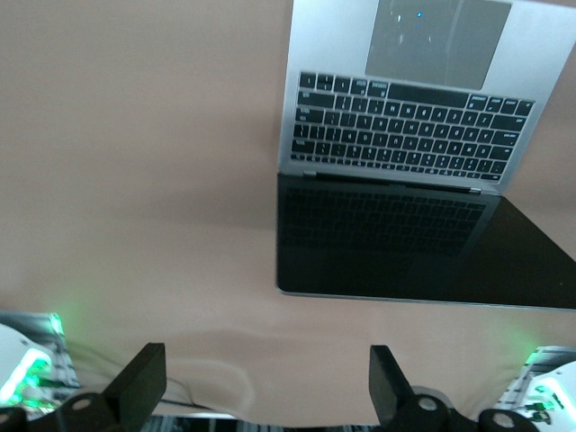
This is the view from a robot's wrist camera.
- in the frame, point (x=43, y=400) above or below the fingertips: below
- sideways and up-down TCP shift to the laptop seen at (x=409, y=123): 14.8 centimetres to the right and 15.3 centimetres up
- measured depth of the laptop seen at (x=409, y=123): 40.6 centimetres
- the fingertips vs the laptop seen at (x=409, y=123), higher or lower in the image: lower
